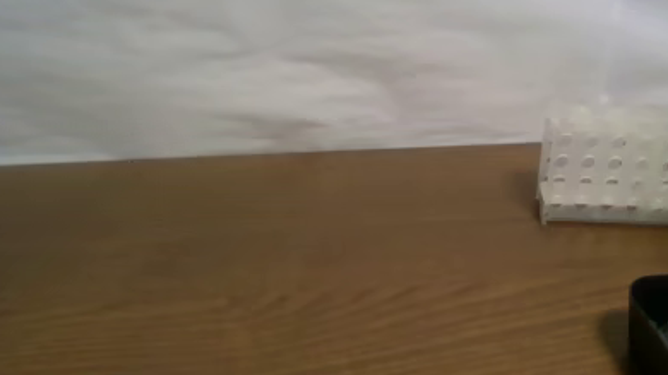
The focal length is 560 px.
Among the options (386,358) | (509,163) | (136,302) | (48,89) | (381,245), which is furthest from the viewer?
(48,89)

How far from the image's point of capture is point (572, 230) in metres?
0.461

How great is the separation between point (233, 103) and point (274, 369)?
35.1 centimetres

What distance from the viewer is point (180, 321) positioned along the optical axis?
0.397 m

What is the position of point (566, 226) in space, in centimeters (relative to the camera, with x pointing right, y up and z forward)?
(20.4, -3.4, 46.5)

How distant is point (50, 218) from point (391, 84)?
1.173 feet

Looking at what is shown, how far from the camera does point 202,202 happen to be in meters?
0.550

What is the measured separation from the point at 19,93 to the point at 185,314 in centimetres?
36.7

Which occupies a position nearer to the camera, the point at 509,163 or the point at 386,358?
the point at 386,358

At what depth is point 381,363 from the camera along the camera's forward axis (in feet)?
1.118

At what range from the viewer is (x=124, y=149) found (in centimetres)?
65.4

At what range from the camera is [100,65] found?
0.610 m

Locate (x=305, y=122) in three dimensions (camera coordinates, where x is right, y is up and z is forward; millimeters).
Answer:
(-29, 72, 632)

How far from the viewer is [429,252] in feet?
1.468

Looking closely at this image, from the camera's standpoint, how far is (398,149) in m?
0.636

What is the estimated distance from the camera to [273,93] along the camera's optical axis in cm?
61.7

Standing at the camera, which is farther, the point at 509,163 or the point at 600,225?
the point at 509,163

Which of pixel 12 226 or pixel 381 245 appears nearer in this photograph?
pixel 381 245

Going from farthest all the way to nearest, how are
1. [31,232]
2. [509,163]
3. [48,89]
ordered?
[48,89] > [509,163] > [31,232]

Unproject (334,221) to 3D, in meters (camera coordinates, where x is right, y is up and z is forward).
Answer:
(0.002, -0.031, 0.502)

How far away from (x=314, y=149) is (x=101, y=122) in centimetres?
22.9

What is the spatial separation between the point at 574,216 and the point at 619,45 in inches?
9.16

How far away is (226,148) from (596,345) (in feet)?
1.474
